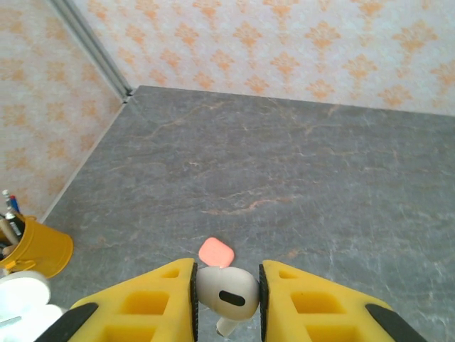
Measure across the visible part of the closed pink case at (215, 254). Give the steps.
Physical size ≈ 5.9 cm
Endpoints: (202, 245), (230, 264)
Apparent size = √((230 − 202)² + (264 − 245)²) = 34 px
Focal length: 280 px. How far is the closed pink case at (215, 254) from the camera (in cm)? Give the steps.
Distance from the camera = focal length × physical size / apparent size = 280 × 5.9 / 34 = 48.6 cm
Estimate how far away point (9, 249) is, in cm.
48.4
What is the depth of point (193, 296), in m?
0.08
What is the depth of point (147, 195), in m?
0.59
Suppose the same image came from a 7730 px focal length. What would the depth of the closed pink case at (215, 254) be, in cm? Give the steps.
Distance from the camera = focal length × physical size / apparent size = 7730 × 5.9 / 34 = 1341.4 cm
